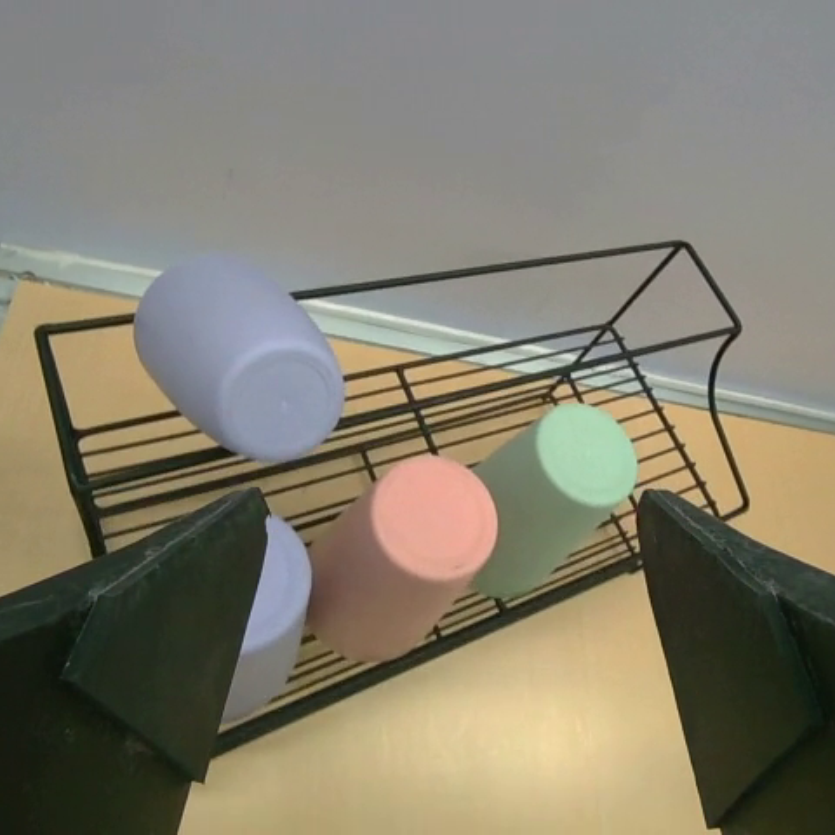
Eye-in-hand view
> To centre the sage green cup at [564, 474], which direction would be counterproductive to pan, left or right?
left
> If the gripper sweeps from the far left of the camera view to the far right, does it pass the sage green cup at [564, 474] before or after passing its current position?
after
